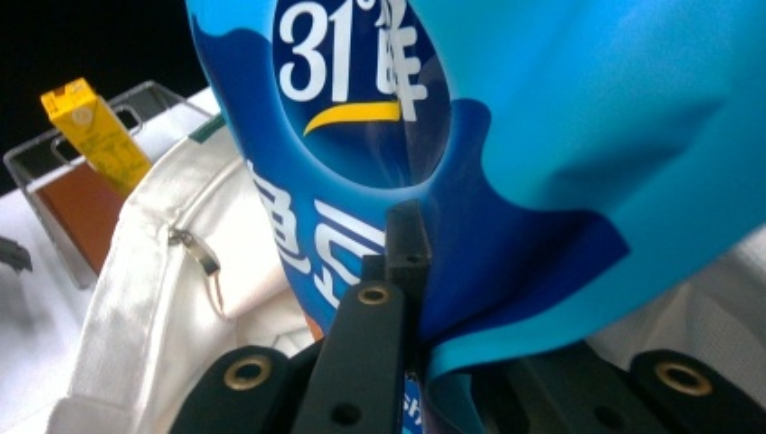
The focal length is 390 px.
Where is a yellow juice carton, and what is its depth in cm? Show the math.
Position in the image: (80, 114)
Opposite edges: (77, 151), (116, 115)
Span in the image = √((116 − 77)² + (151 − 115)²) = 53 px
Real span ≈ 4.6 cm
Depth = focal length × real span / span in the image = 390 × 4.6 / 53 = 33.8 cm
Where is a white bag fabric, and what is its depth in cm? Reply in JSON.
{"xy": [174, 315], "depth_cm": 19.9}
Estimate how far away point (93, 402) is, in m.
0.15
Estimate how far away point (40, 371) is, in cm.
29.5
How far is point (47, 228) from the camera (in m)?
0.29
